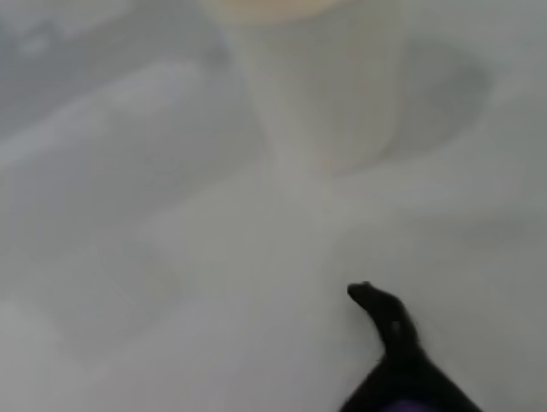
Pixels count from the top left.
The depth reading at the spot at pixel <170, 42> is 16.0 inches.
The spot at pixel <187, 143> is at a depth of 14.0 inches.
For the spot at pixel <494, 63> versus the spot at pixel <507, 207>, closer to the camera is the spot at pixel <507, 207>.
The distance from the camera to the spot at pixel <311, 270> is 11.6 inches.
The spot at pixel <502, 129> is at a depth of 12.6 inches.
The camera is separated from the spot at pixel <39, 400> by 11.2 inches.
